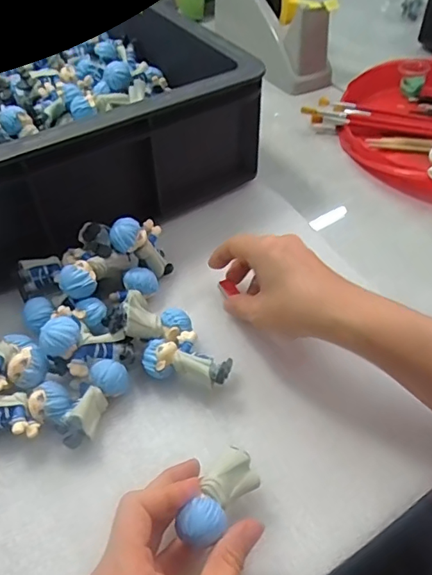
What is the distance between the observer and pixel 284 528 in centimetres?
29.6

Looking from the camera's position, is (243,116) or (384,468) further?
(243,116)

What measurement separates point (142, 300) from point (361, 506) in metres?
0.22

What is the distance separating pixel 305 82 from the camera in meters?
0.66

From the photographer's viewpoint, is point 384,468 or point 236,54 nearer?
point 384,468

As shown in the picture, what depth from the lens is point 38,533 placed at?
0.30 metres

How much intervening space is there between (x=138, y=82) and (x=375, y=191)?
0.875ft

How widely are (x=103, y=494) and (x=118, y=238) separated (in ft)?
0.61

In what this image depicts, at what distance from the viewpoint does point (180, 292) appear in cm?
41.9

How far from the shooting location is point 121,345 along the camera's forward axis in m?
0.35

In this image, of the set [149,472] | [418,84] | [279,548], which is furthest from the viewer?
[418,84]

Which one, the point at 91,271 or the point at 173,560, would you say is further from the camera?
the point at 91,271

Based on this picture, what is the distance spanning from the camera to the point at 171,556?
0.27 metres

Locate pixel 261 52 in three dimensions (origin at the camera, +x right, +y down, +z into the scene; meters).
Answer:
(0.064, -0.332, 0.699)

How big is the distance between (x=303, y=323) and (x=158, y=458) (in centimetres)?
13.0

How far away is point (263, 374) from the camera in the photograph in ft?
1.21

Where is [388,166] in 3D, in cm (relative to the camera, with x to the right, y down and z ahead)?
(18.4, -12.9, 52.1)

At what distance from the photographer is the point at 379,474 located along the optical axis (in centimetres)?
31.3

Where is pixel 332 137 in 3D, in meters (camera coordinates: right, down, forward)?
(0.140, -0.178, 0.586)

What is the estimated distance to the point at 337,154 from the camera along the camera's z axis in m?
0.57

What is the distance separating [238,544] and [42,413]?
153 mm

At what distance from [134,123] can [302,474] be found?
291 millimetres

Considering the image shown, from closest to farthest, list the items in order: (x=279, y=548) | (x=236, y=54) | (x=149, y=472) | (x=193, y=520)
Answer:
(x=193, y=520) < (x=279, y=548) < (x=149, y=472) < (x=236, y=54)
